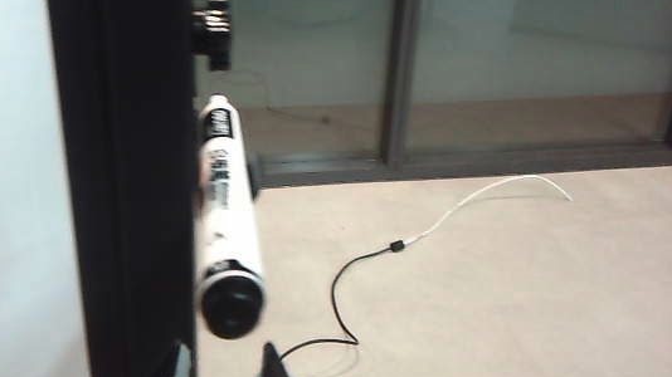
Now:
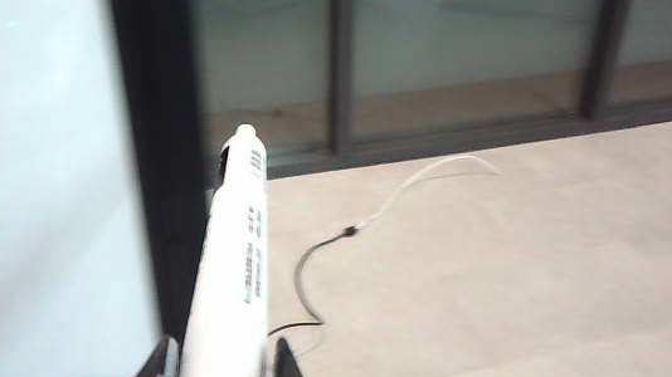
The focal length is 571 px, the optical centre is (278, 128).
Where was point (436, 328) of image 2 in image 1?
[491, 363]
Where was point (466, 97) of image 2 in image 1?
[536, 112]
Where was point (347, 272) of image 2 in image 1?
[391, 290]
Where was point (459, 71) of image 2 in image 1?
[531, 82]
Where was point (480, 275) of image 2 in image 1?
[546, 308]
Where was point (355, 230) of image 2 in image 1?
[403, 246]
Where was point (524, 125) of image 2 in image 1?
[601, 149]
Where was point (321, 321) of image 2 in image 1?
[356, 340]
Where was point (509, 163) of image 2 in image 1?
[582, 190]
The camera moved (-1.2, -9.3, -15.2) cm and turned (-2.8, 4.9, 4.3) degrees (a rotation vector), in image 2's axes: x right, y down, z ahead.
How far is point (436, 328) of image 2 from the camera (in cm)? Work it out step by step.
Match in image 1: (491, 363)
Lens distortion: small
Without the rotation = (491, 363) rotated by (2.8, -4.9, -4.3) degrees = (449, 311)
Shift in y = 311 − 328 = -17 px
Pixels from centre = 311 − 128 = 183 px
Depth = (focal length × move down − pixels from centre × move ahead) ÷ shift = (571 × (-9.3) − 183 × (-15.2)) ÷ (-17) = (-5310.3 − (-2781.6)) ÷ (-17) = -2528.7 ÷ (-17) = 148.7 cm
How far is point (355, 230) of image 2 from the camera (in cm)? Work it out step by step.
Match in image 1: (403, 246)
Lens distortion: small
Without the rotation = (403, 246) rotated by (2.8, -4.9, -4.3) degrees = (359, 208)
Shift in y = 208 − 230 = -22 px
Pixels from centre = 208 − 128 = 80 px
Depth = (focal length × move down − pixels from centre × move ahead) ÷ shift = (571 × (-9.3) − 80 × (-15.2)) ÷ (-22) = (-5310.3 − (-1216)) ÷ (-22) = -4094.3 ÷ (-22) = 186.1 cm
